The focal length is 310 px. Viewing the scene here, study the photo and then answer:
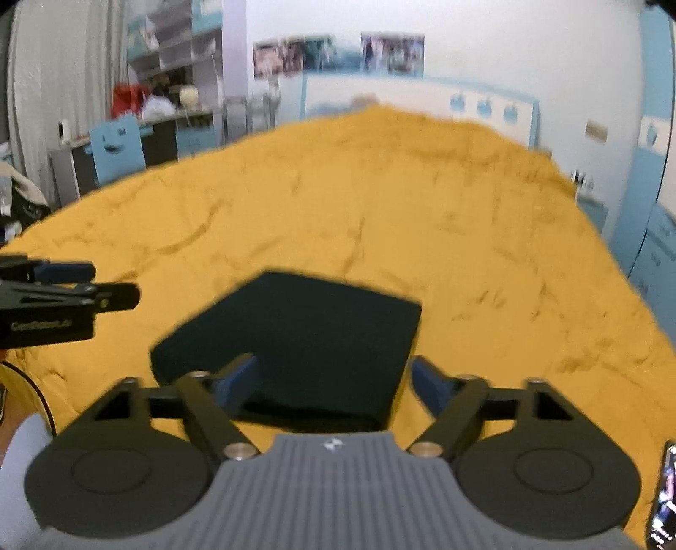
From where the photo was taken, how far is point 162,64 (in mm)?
1847

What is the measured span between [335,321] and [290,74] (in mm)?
2104

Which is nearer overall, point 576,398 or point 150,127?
point 576,398

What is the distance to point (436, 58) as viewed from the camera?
1.473 metres

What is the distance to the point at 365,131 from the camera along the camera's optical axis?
134.1 centimetres

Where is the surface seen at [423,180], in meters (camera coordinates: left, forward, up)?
(-0.273, 0.957, 0.330)

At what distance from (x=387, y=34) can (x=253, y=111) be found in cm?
96.5

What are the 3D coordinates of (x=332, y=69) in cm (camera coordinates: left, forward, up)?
(3.9, 171.7, 138.4)

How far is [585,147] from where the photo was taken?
53.85 inches

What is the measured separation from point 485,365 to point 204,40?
250.2 cm

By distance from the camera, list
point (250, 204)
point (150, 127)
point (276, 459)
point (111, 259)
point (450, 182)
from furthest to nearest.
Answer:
point (150, 127) > point (450, 182) > point (250, 204) > point (111, 259) > point (276, 459)

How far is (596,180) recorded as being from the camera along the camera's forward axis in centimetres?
143.7

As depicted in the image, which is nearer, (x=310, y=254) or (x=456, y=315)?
(x=456, y=315)

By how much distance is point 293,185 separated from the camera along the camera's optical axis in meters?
0.863

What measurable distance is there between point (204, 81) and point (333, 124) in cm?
140.5

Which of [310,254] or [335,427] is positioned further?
[310,254]

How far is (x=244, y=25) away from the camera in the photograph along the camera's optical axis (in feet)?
5.371

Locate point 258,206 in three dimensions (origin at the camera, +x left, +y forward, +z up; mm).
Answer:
(188, 722, 183)

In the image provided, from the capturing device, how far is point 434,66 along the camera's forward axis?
4.940ft

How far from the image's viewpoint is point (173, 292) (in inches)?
16.19

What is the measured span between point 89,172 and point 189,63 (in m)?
1.140

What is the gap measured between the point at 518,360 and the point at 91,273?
438 millimetres

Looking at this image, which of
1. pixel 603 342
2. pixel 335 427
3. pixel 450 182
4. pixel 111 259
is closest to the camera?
pixel 335 427
